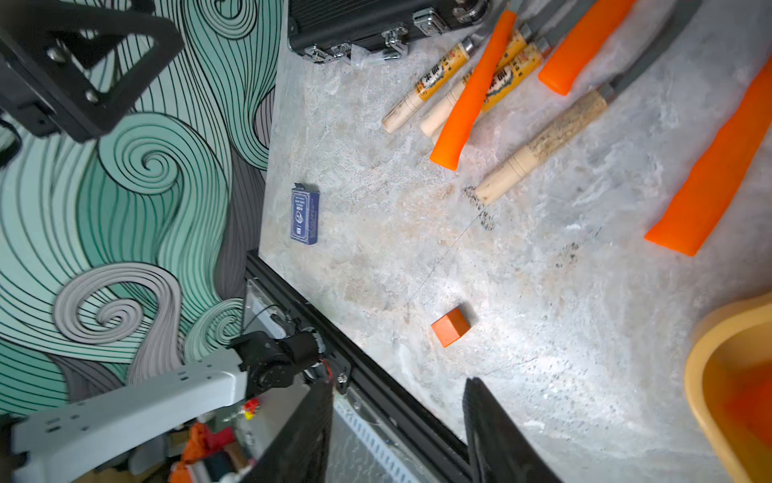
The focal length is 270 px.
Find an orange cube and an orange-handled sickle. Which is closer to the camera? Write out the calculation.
Orange cube: pixel (451, 326), depth ≈ 31.7 cm
Orange-handled sickle: pixel (583, 42), depth ≈ 23.1 cm
Compare the depths: 23.1 < 31.7
Answer: orange-handled sickle
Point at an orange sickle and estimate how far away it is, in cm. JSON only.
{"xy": [698, 207], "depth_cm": 19.7}
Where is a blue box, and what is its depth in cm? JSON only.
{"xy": [304, 198], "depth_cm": 49.1}
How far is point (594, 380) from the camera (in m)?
0.260
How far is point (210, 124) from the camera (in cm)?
53.8
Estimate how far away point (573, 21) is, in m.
0.240
